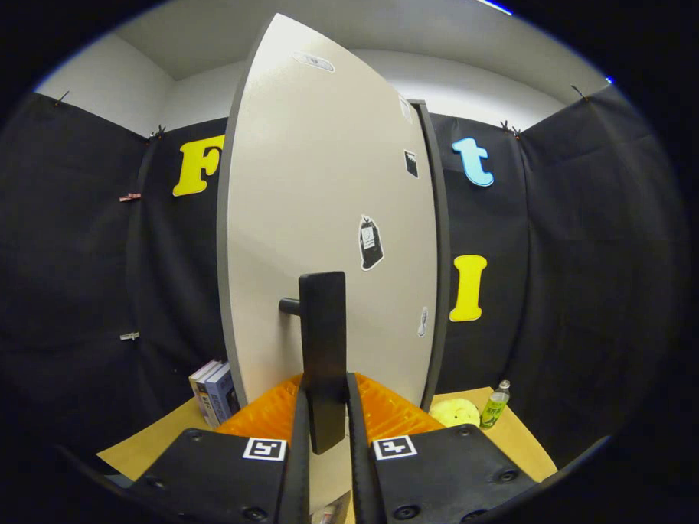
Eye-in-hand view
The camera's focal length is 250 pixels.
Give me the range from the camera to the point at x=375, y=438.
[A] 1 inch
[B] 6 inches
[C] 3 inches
C

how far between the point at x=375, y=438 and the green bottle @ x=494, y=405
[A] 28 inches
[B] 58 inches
A

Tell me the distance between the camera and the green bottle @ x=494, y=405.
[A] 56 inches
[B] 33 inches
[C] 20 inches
C

